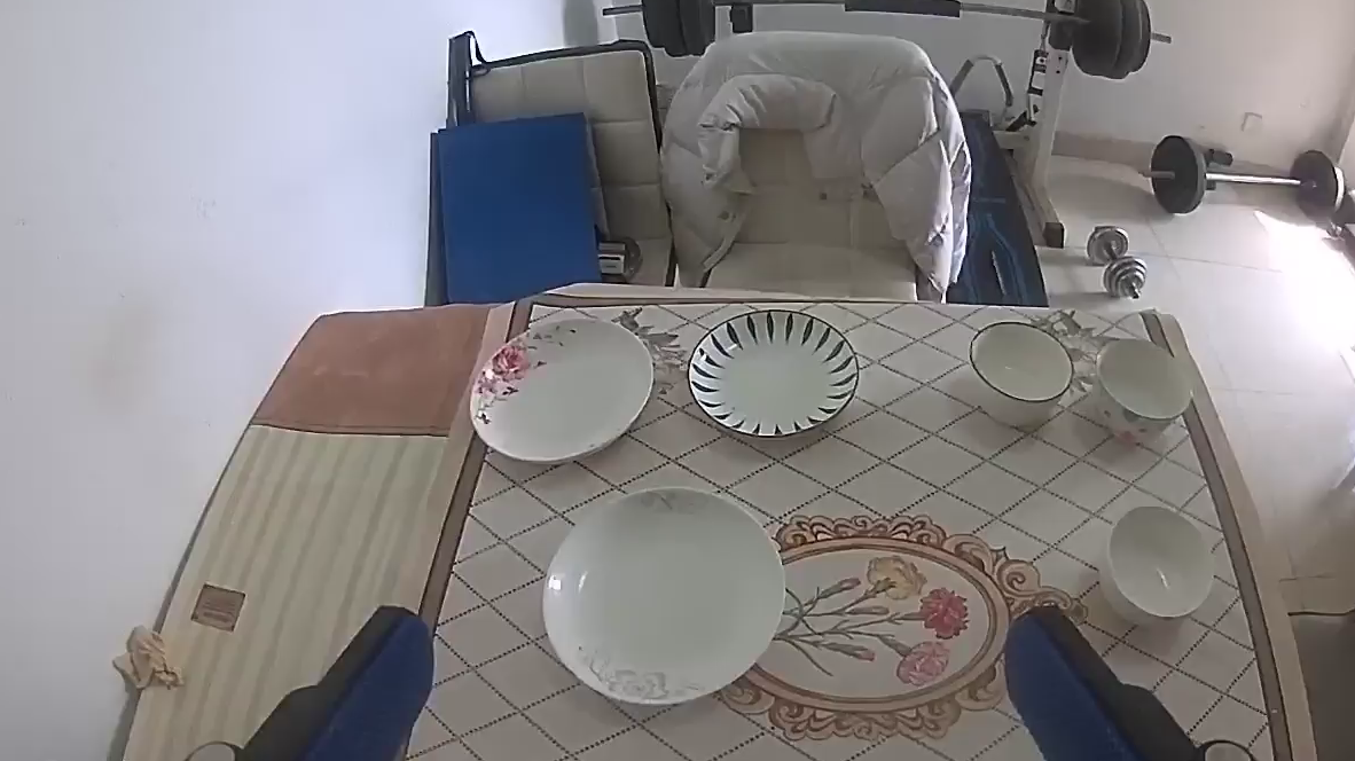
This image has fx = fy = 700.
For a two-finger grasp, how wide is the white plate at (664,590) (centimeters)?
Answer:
Roughly 21.5 cm.
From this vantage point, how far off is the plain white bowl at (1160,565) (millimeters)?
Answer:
Roughly 569 mm.
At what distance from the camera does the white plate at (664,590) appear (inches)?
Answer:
Roughly 24.3 in.
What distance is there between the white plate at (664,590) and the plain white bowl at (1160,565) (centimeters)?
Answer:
Roughly 47.8 cm.
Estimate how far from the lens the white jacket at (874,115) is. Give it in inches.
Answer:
Roughly 46.0 in.
